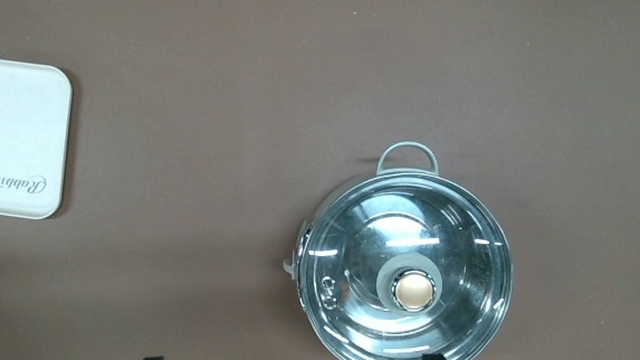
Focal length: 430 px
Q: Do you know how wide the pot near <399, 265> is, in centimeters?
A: 24.4 centimeters
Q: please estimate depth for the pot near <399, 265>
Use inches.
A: 17.9 inches
